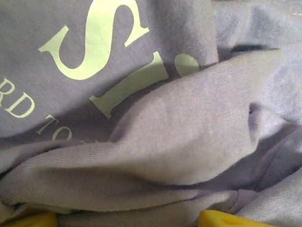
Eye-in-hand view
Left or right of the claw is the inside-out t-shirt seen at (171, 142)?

Right.

